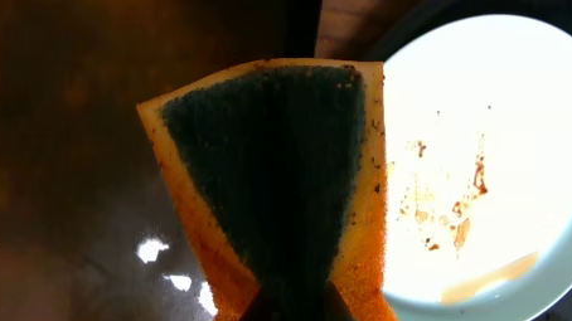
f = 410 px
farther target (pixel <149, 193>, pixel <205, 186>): pixel <149, 193>
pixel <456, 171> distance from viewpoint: 0.232 m
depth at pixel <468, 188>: 0.236 m
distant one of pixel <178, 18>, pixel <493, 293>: pixel <493, 293>
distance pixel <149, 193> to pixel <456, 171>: 0.170 m
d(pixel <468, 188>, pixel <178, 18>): 0.183 m
